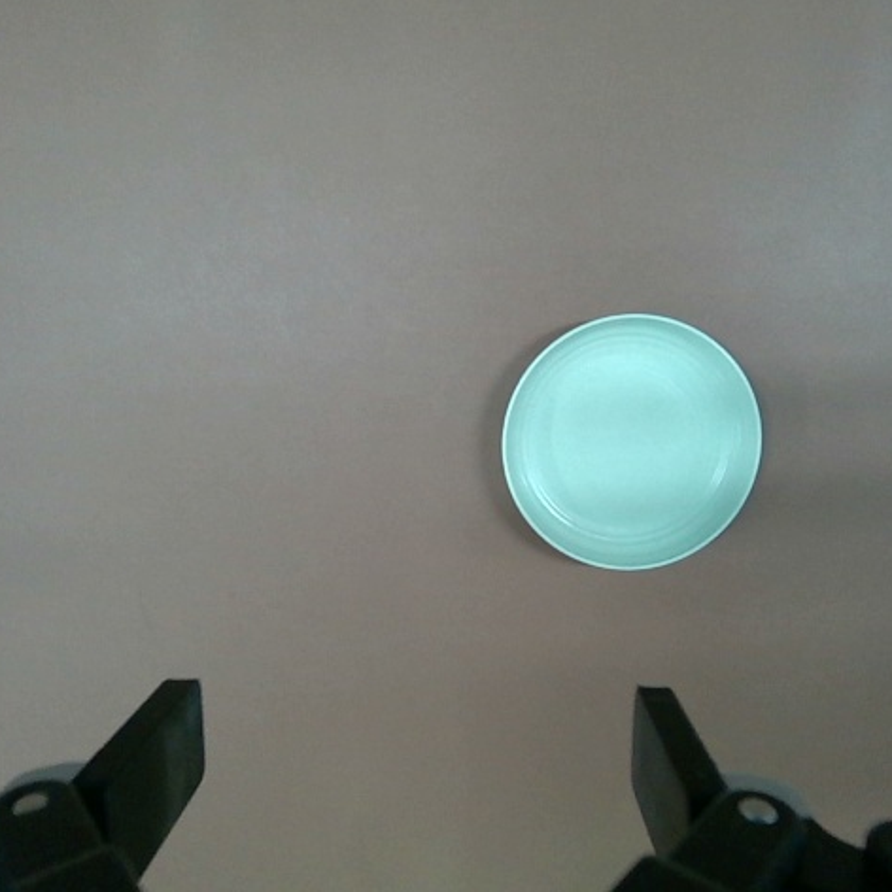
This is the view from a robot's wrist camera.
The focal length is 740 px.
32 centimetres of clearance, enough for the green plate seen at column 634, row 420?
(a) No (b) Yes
b
